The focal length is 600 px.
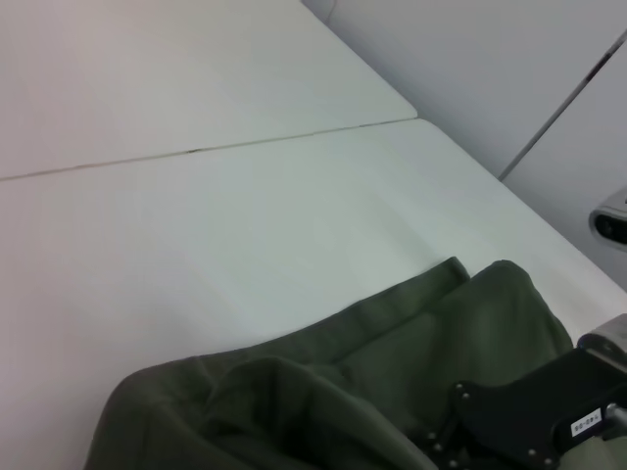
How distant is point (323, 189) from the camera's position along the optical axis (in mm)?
592

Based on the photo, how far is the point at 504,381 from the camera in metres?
0.494

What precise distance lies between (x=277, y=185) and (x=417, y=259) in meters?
0.156

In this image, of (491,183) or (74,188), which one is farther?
(491,183)

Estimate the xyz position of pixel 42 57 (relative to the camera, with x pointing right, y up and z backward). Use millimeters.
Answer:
(-231, 159, -527)

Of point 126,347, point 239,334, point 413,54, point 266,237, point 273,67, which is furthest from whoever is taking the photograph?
point 413,54

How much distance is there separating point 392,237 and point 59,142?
0.312m

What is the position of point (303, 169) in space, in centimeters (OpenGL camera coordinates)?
(-0.4, 7.0, -60.1)

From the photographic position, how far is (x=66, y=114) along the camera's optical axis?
1.596ft

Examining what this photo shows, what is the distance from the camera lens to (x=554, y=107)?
82.6 cm

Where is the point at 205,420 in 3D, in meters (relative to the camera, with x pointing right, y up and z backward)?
(-0.056, -0.100, -0.329)

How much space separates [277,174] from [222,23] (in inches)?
11.99

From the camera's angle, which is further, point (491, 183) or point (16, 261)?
point (491, 183)

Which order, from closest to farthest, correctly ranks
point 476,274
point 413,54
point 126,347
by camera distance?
1. point 126,347
2. point 476,274
3. point 413,54

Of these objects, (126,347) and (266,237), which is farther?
(266,237)

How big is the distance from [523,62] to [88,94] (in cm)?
59.3

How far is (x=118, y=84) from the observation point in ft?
1.816

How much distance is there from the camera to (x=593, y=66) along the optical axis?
2.580 ft

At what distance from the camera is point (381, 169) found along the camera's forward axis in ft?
2.274

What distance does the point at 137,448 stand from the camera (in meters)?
0.302

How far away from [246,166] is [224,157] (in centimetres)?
2.2

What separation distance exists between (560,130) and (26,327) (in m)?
0.732

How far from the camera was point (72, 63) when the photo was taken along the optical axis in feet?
1.780
